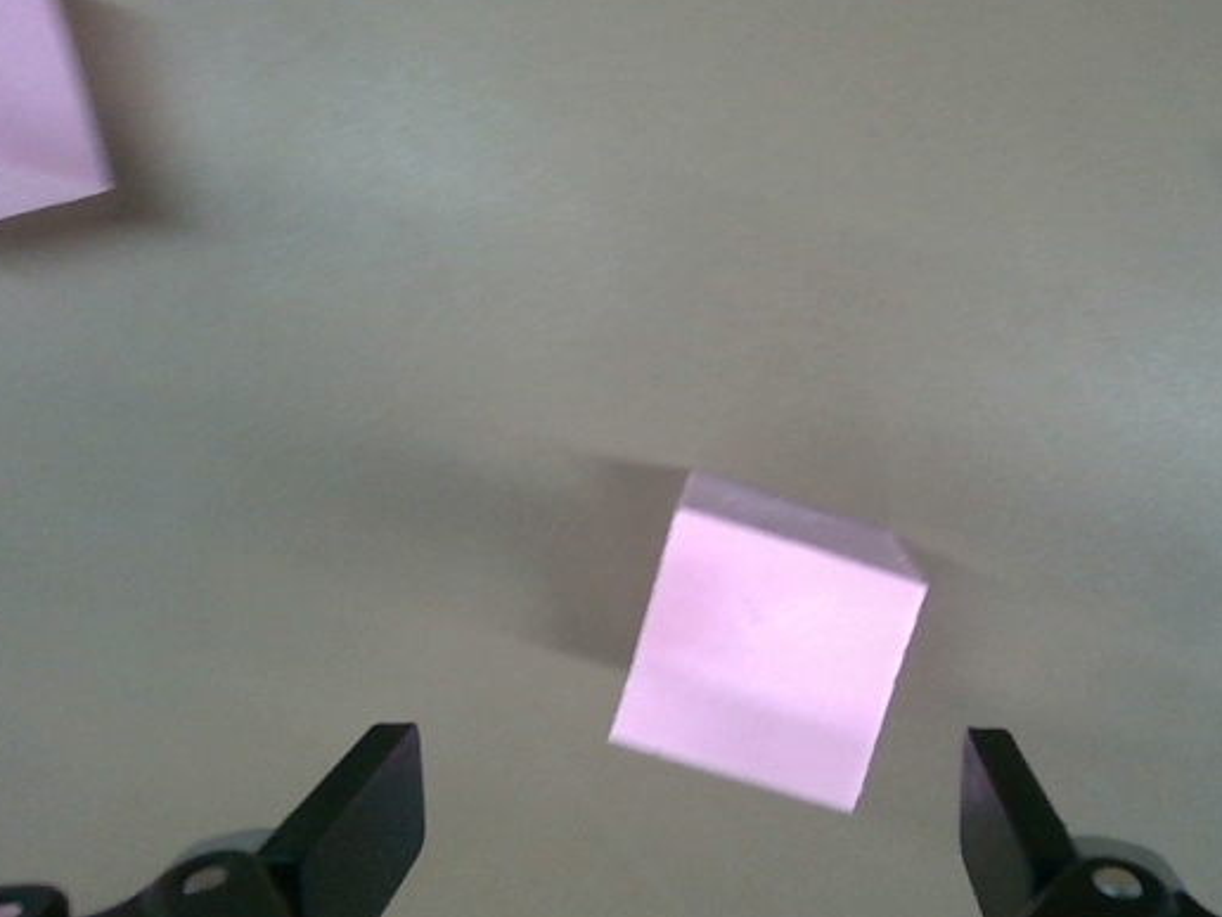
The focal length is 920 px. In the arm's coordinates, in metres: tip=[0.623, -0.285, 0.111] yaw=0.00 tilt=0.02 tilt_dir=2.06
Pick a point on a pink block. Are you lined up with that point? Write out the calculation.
Pink block: at (785, 605)
Spot straight below the gripper: (708, 675)
Error right in the picture ≈ 0.018 m
Error up in the picture ≈ 0.016 m
Picture right, in the arm's axes = (cos(yaw), sin(yaw)) = (cos(0.00), sin(0.00)) = (1.000, 0.000)
Picture up, in the arm's axes = (-sin(yaw), cos(yaw)) = (0.000, 1.000)
Move = error right × picture right + error up × picture up = 0.018 × (1.000, 0.000) + 0.016 × (0.000, 1.000) = (0.018, 0.016) m
New position = tip + move = (0.623, -0.285) + (0.018, 0.016) = (0.641, -0.269) m
Length of the move = √(0.018² + 0.016²) = 0.024 m
Lined up (within 0.02 m)? 0.024 ≥ 0.02, so no
